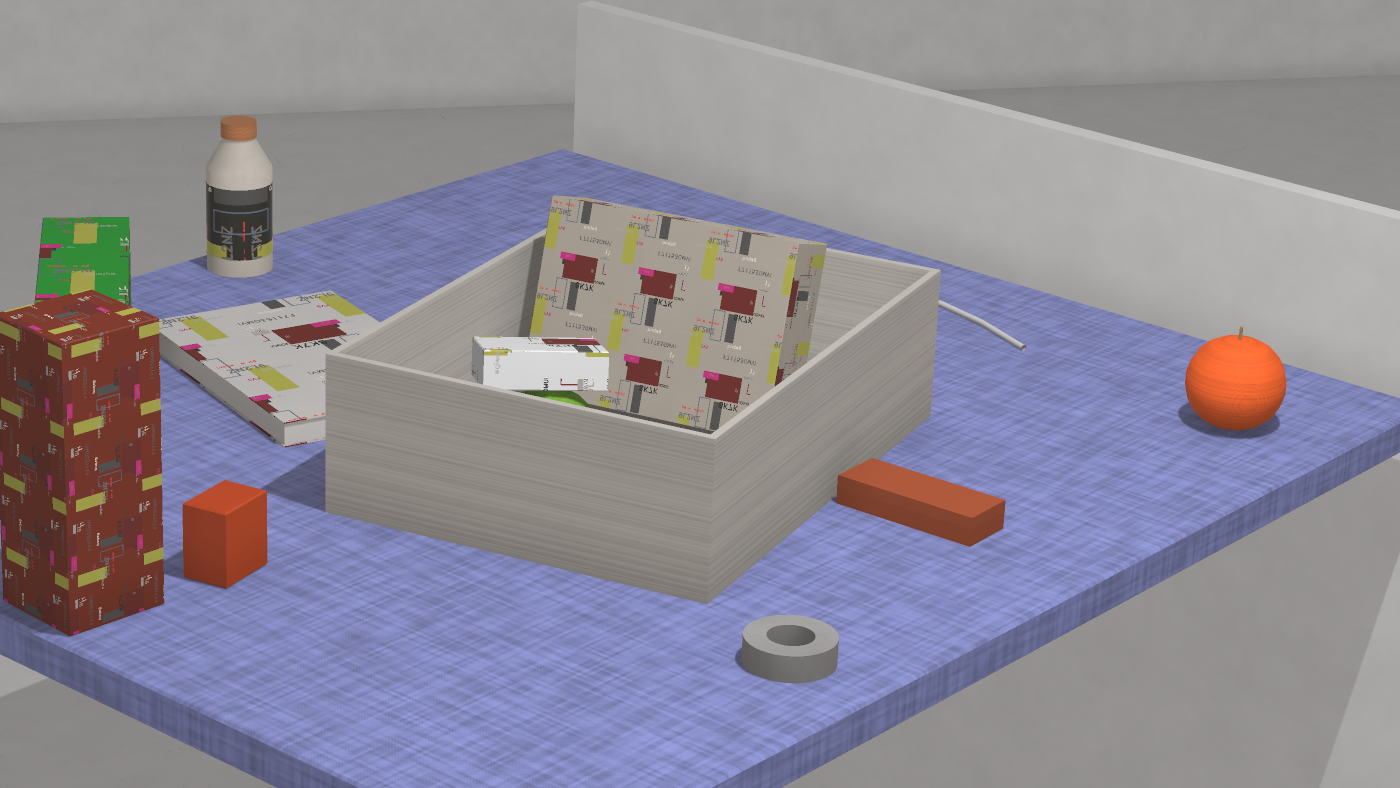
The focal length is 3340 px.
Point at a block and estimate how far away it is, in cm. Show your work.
Position in the image: (921, 502)
Endpoints: (838, 476), (1002, 527)
Size in the image = √((1002 − 838)² + (527 − 476)²) = 172 px
Physical size ≈ 12.5 cm
Distance from the camera = focal length × physical size / size in the image = 3340 × 12.5 / 172 = 242.7 cm
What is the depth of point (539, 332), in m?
2.540
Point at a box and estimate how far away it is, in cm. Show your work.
Position in the image: (677, 306)
Endpoints: (536, 292), (809, 344)
Size in the image = √((809 − 536)² + (344 − 292)²) = 278 px
Physical size ≈ 21.4 cm
Distance from the camera = focal length × physical size / size in the image = 3340 × 21.4 / 278 = 257.1 cm
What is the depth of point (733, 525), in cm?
226.1
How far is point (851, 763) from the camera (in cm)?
319.4
